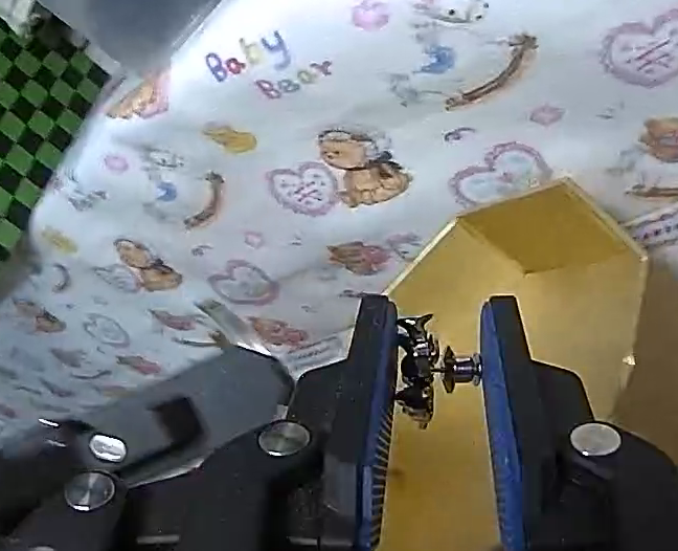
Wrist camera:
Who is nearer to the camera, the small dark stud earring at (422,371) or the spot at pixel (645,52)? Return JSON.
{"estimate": "small dark stud earring at (422,371)"}
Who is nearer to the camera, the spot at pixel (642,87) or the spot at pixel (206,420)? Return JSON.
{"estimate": "spot at pixel (206,420)"}
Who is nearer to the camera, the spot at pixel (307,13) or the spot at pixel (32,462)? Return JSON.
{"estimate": "spot at pixel (32,462)"}
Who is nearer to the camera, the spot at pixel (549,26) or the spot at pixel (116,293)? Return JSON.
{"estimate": "spot at pixel (549,26)"}
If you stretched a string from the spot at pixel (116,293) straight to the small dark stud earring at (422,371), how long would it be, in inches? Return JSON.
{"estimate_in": 10}
